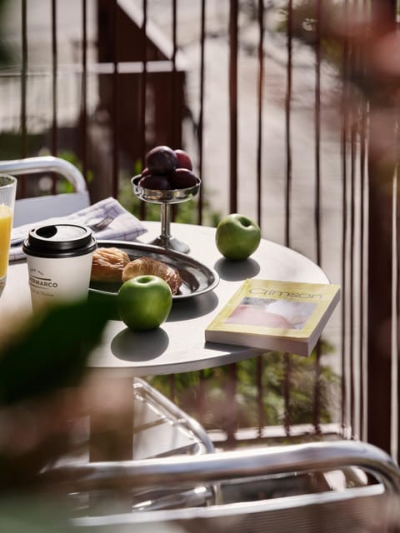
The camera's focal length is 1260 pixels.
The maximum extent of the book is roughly 0.6ft.
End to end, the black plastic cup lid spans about 0.3ft.
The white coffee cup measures 0.3ft across.
